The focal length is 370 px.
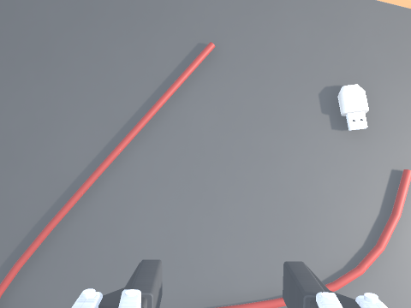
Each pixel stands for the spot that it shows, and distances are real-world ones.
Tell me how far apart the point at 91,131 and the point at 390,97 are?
0.232m

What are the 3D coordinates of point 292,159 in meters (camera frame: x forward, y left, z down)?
(0.272, -0.064, 0.004)

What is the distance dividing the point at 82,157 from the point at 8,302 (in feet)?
0.395

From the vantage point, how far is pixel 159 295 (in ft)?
0.504

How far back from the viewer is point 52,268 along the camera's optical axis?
0.885 ft

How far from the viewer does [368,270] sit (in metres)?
0.248

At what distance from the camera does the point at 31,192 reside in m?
0.287

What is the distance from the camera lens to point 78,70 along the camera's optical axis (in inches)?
12.22

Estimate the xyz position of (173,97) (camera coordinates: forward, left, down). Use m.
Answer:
(0.295, 0.026, -0.045)

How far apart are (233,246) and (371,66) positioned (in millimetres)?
171

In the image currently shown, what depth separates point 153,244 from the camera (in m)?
0.267

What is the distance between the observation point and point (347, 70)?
0.285 metres

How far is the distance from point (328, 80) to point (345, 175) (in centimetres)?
7.5

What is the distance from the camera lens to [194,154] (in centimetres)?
28.1

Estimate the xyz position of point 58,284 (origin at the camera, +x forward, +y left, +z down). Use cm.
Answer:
(26.6, 10.9, 9.6)

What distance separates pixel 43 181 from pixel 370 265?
0.247 meters

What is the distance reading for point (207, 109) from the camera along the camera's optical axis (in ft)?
0.948
